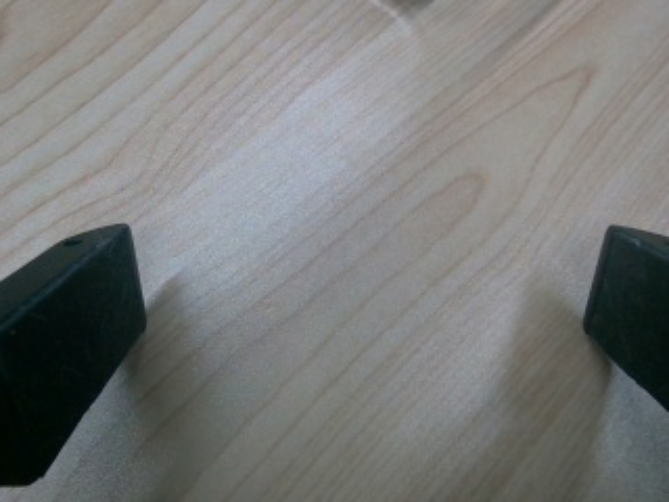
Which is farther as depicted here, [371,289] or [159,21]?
[159,21]

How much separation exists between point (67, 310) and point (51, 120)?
3.03 inches

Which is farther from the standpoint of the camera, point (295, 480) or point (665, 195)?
point (665, 195)

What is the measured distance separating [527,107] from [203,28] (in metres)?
0.093

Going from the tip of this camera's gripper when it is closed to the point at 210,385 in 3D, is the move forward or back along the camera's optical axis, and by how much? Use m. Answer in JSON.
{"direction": "back", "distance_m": 0.019}

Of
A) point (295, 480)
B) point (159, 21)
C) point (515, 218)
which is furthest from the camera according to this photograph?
point (159, 21)

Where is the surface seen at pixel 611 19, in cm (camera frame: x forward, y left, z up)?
(13.2, -8.1, 6.8)

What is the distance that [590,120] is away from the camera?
0.390 ft

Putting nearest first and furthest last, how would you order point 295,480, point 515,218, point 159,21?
point 295,480, point 515,218, point 159,21

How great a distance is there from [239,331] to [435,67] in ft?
0.287

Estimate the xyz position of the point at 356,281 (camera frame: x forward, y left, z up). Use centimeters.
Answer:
(10.1, -0.5, -0.7)

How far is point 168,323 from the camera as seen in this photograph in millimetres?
98

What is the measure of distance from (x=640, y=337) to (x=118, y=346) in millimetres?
88

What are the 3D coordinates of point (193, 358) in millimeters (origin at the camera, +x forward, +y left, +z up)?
(95, 30, -23)

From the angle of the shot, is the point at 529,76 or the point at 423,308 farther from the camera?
the point at 529,76

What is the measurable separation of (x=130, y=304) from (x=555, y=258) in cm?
9.1

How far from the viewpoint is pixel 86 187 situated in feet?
0.361

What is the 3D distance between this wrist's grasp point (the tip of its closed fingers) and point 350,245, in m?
0.010

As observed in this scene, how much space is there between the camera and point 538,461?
0.289ft

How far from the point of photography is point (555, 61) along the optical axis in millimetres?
126

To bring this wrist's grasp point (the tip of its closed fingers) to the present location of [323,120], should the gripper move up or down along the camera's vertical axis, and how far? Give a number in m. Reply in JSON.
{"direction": "up", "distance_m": 0.036}

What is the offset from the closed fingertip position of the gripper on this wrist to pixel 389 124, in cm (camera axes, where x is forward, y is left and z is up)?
(0.6, -0.5, 3.5)

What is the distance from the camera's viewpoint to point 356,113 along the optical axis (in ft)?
0.389

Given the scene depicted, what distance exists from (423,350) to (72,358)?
65mm

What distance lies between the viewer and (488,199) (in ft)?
0.359

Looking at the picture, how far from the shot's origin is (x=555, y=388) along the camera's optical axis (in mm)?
93

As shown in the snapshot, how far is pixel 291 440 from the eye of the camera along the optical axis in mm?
89
